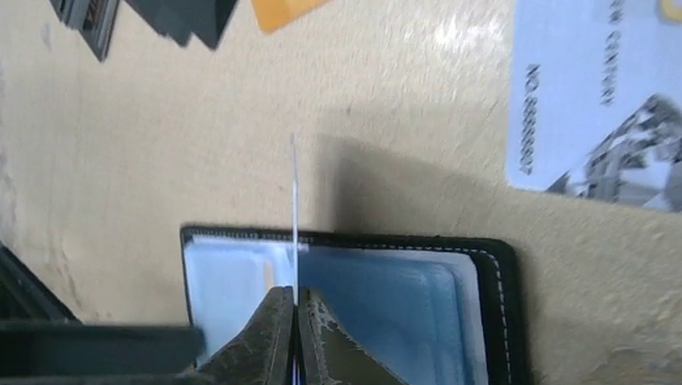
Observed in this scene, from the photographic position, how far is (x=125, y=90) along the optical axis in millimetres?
271

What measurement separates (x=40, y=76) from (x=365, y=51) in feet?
0.891

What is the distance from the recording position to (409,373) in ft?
0.522

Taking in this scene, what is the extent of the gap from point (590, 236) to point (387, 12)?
79 millimetres

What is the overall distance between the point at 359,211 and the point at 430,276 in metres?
0.035

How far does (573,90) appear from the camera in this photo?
12.5 cm

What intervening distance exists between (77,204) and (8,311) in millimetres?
161

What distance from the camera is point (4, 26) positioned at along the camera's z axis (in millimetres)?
387

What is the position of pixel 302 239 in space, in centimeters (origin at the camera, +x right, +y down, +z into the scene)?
(-1.3, 1.6, 18.8)

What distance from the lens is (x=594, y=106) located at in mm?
123

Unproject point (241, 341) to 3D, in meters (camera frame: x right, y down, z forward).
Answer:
(-0.018, 0.026, 0.098)

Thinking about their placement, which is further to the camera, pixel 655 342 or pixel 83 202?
pixel 83 202

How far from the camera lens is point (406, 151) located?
0.160 metres

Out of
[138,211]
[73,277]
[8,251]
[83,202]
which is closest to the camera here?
[138,211]

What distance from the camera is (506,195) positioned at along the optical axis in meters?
0.141

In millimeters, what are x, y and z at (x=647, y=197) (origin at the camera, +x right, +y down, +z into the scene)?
(62, 1, 118)

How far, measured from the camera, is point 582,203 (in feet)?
0.422

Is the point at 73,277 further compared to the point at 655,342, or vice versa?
the point at 73,277

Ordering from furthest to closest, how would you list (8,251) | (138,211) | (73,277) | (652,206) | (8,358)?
(8,251) > (73,277) > (138,211) > (8,358) > (652,206)

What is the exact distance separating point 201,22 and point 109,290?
17.9 cm

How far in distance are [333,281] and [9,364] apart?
0.419 feet

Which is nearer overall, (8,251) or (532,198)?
(532,198)

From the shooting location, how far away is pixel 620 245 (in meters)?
0.124
